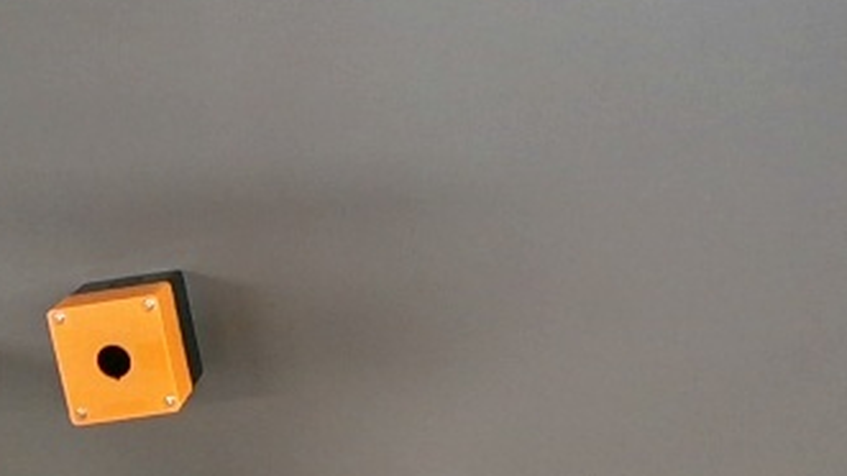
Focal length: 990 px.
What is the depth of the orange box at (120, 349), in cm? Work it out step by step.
Real span ≈ 8.6 cm
Edges: (56, 359), (193, 339)
Span in pixels = √((193 - 56)² + (359 - 339)²) = 138 px
Distance = focal length × real span / span in pixels = 990 × 8.6 / 138 = 61.7 cm
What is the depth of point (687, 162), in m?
0.658
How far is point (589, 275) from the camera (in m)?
0.672
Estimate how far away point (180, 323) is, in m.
0.655
